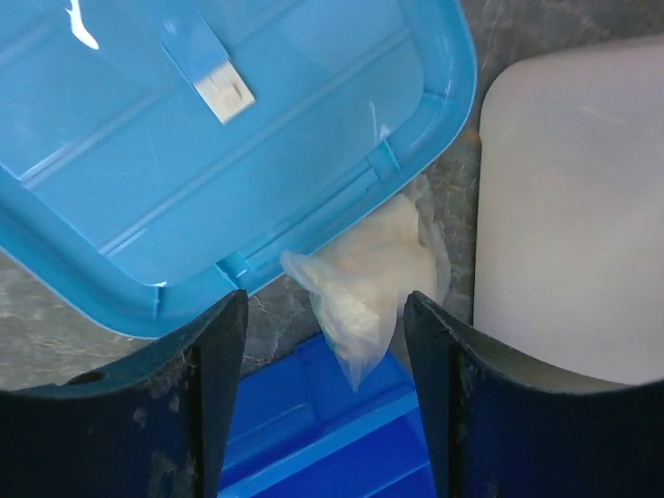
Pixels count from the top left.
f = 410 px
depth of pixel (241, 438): 21.5cm
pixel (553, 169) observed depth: 19.7cm
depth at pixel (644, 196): 15.3cm
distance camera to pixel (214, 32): 18.1cm
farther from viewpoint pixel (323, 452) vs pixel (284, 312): pixel (284, 312)
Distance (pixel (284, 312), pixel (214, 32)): 15.9cm
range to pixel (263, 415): 22.5cm
